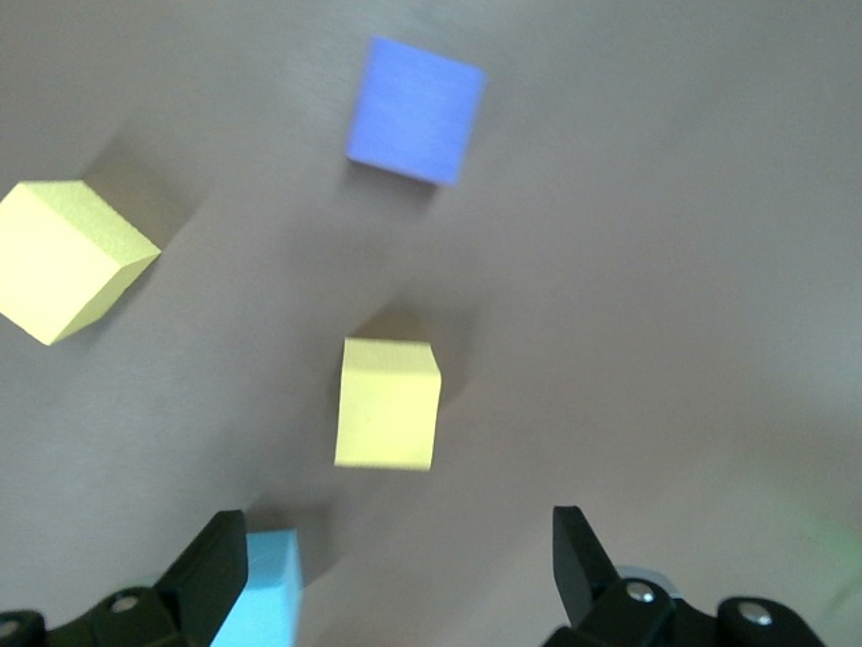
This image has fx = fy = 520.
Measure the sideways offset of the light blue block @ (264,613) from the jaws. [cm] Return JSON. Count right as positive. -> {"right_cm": -10.1}
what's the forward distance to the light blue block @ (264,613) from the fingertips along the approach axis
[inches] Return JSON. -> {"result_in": 6.6}
